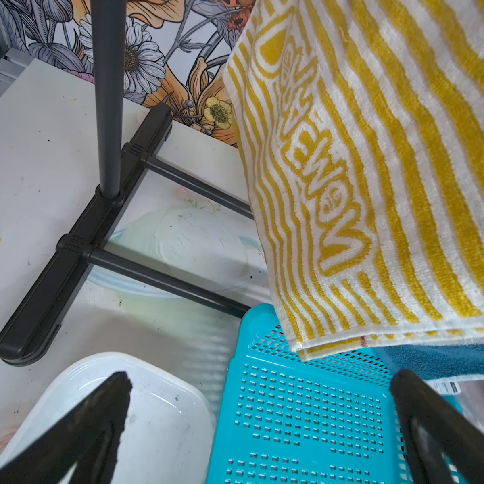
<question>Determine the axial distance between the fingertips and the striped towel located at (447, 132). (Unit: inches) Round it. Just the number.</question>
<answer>2</answer>
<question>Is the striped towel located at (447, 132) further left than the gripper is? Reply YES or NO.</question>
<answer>NO</answer>
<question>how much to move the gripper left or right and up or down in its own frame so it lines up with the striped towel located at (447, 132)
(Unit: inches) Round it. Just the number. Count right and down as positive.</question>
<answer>[3, -3]</answer>
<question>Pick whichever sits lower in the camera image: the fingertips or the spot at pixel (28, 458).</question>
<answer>the spot at pixel (28, 458)</answer>
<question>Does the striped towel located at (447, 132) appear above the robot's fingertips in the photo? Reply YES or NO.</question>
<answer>YES</answer>
